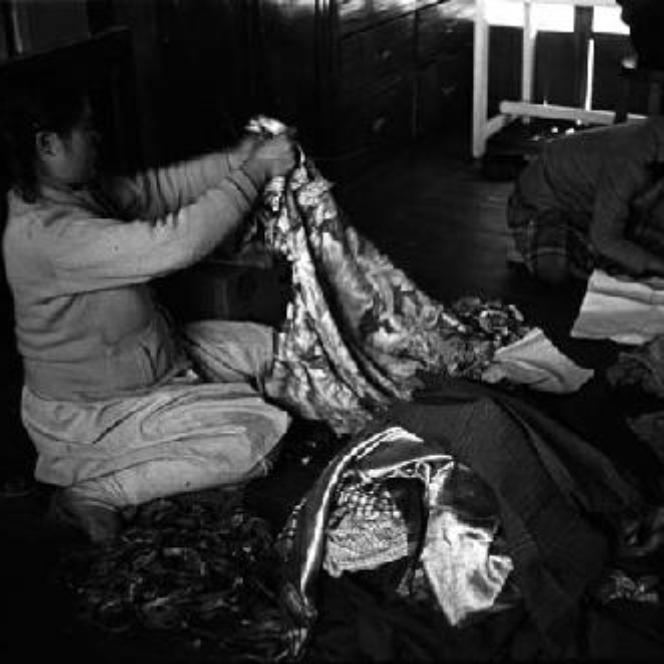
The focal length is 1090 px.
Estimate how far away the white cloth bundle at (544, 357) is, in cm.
310.9
